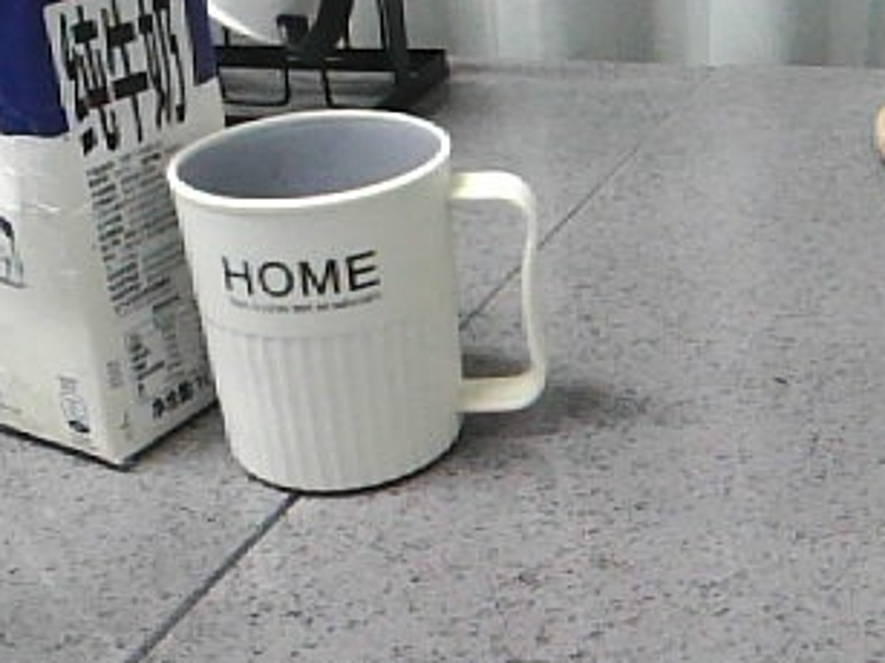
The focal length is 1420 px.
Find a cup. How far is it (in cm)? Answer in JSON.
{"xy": [315, 214], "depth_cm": 38.4}
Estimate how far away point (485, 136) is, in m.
0.71
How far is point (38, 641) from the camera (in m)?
0.38
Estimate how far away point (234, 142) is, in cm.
43.4
